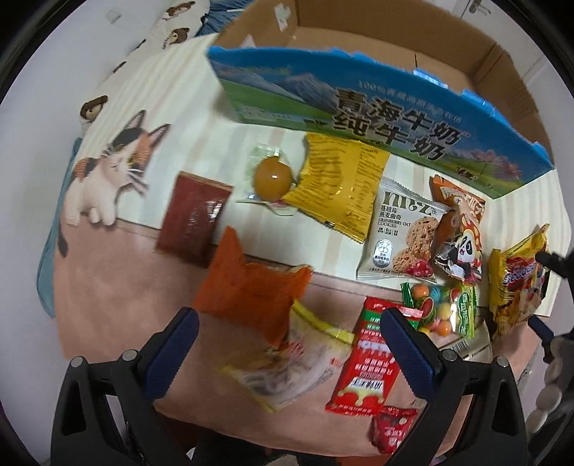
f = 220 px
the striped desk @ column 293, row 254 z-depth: not in frame
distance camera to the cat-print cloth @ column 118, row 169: 21 cm
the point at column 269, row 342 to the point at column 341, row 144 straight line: 20 cm
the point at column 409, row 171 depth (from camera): 19 cm
